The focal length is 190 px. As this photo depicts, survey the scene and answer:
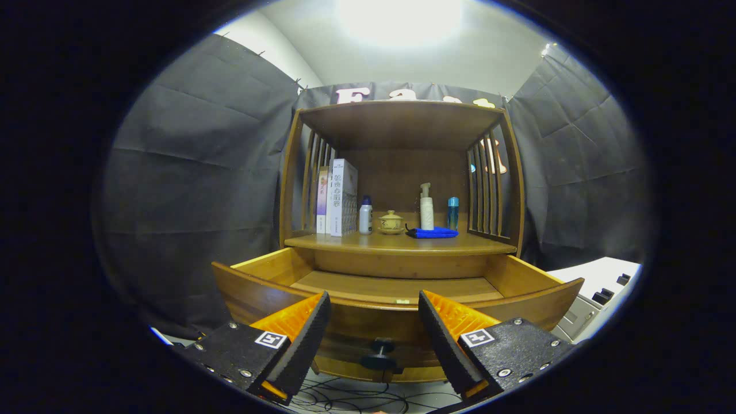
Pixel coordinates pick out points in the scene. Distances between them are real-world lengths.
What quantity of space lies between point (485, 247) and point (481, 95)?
1680 mm

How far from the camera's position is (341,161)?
0.521 meters

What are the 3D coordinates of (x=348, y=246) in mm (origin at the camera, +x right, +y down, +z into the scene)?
(-51, 77, 383)

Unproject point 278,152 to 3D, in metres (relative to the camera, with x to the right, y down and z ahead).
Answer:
(-0.598, -0.450, 1.014)

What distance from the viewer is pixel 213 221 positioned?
643mm

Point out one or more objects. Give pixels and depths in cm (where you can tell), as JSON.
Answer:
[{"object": "small lidded cup", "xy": [391, 222], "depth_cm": 58.6}, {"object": "blue bottle", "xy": [452, 213], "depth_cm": 58.6}, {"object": "white pump bottle", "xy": [425, 209], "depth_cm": 60.8}, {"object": "pulled-out drawer", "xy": [397, 299], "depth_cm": 34.3}, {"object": "blue cloth", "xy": [432, 233], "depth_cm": 52.0}, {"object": "counter", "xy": [397, 244]}]

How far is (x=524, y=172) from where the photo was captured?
0.940 metres

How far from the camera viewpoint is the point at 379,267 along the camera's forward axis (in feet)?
1.542

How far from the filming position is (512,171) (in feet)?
1.079

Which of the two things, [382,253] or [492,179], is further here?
[492,179]

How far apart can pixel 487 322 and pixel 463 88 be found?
1.907m

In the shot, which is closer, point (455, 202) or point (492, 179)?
point (492, 179)

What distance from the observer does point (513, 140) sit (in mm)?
312

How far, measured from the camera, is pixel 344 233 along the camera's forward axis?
1.776ft

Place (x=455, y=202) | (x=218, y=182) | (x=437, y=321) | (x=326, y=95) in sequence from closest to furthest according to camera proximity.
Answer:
1. (x=437, y=321)
2. (x=455, y=202)
3. (x=218, y=182)
4. (x=326, y=95)

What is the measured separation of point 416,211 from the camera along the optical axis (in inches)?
27.35

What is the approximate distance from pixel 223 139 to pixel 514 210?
1.199m

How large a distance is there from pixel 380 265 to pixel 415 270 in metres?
0.092
